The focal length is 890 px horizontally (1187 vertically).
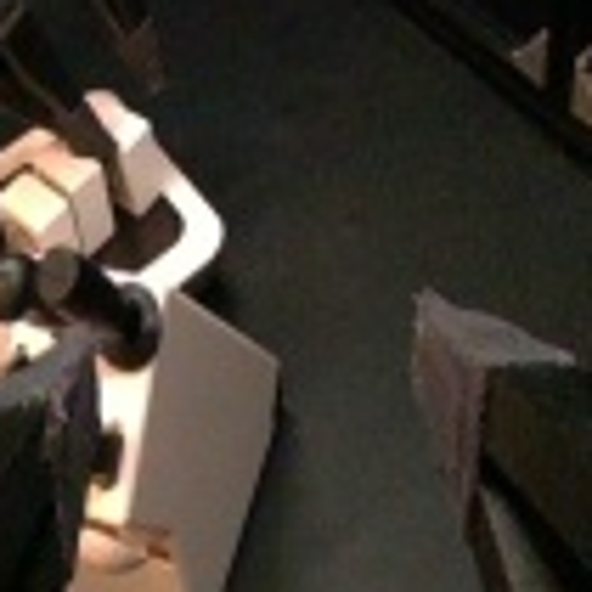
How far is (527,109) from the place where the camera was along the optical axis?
544 millimetres

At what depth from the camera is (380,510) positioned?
0.41 m

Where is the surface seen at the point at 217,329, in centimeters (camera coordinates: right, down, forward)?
(-3.2, 1.0, 35.7)

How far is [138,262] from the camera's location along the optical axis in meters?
0.48

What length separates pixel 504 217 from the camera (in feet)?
1.65

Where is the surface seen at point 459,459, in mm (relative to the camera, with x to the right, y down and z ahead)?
(24, 18, 133)

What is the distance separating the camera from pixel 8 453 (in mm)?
99

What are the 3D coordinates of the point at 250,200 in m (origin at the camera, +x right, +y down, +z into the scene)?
(-0.028, -0.044, 0.539)

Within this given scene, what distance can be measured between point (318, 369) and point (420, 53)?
213 millimetres

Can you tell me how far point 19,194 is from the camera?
0.46 m

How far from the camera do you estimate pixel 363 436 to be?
1.428 ft

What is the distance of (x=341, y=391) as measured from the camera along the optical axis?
452 mm

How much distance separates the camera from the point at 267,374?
16.46 inches
